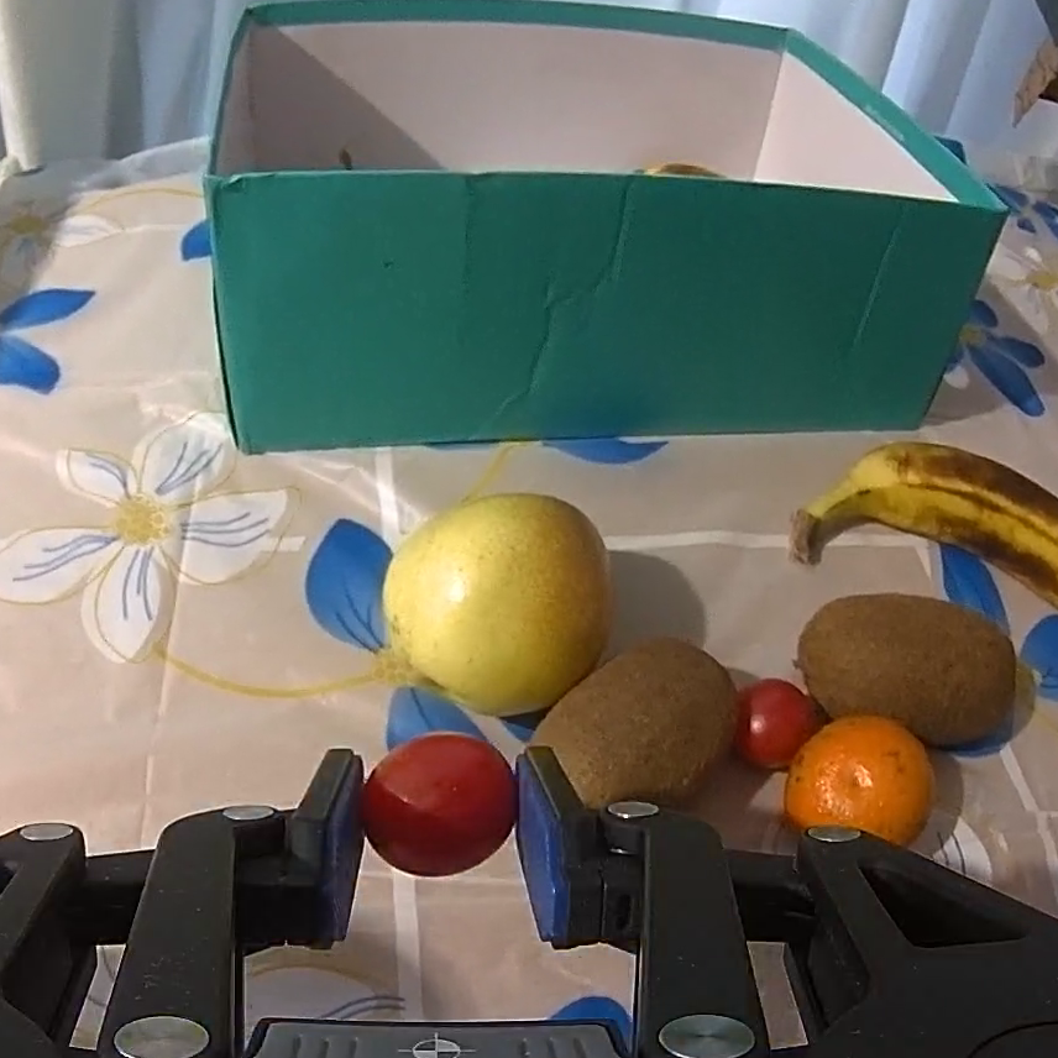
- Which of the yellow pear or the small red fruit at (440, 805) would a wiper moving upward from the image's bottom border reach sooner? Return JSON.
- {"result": "the small red fruit"}
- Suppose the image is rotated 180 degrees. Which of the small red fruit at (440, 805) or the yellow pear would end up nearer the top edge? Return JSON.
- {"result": "the small red fruit"}
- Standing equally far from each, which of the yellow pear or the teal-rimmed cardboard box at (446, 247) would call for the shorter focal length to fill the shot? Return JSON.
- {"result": "the teal-rimmed cardboard box"}
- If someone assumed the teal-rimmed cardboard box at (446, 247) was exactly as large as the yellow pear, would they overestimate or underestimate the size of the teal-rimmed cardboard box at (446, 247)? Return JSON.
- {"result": "underestimate"}
